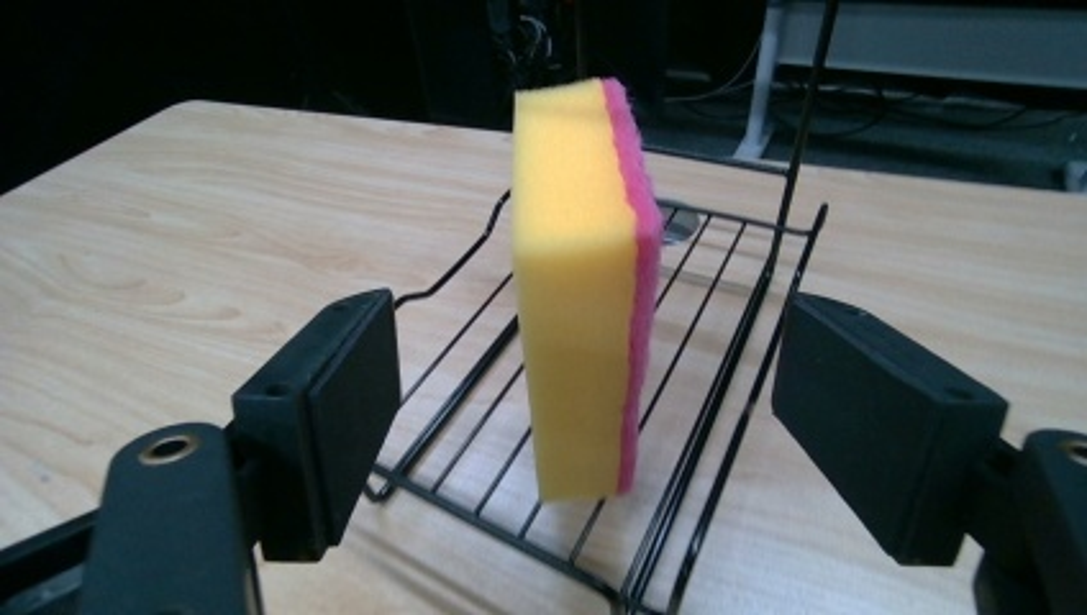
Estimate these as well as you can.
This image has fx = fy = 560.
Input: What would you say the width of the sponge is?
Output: 28 millimeters
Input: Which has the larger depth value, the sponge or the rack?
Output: The rack
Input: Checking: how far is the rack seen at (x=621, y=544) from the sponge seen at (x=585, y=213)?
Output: 142 millimeters
